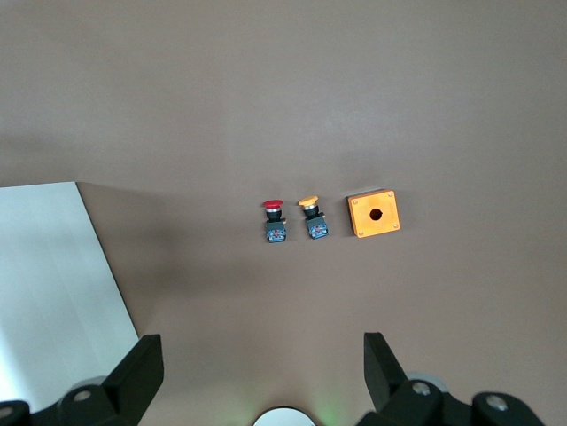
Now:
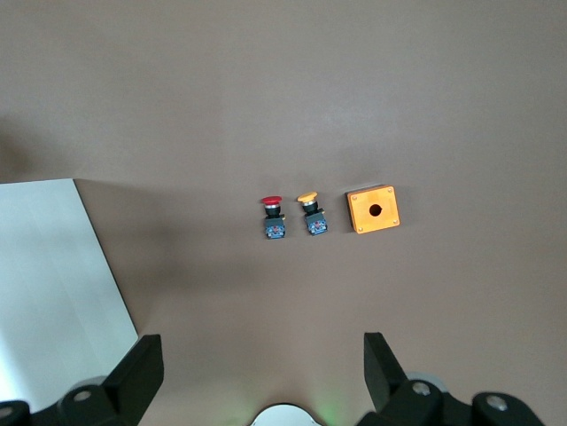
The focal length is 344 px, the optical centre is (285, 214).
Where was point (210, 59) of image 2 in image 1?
[212, 64]
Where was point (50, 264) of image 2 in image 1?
[52, 265]
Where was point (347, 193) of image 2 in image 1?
[348, 198]
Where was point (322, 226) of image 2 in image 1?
[323, 230]
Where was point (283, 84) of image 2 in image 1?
[285, 89]
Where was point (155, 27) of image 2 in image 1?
[158, 31]
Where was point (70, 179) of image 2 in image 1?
[72, 182]
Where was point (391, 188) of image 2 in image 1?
[391, 193]
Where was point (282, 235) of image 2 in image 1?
[283, 239]
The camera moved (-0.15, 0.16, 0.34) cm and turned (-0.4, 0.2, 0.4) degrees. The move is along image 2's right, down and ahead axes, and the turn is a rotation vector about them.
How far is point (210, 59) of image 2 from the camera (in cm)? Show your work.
Match in image 1: (212, 64)
Lens distortion: small
Without the rotation = (212, 64) rotated by (0.4, -0.2, -0.4) degrees = (209, 62)
Parallax in y = 62 - 59 = 3 px, too small to triangulate
Depth by eye ≈ 62.2 cm
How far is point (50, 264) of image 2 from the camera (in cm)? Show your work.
Match in image 1: (52, 265)
Lens distortion: small
Without the rotation = (52, 265) rotated by (0.4, -0.2, -0.4) degrees = (51, 264)
Parallax in x = 51 - 50 = 1 px, too small to triangulate
Depth by eye ≈ 53.1 cm
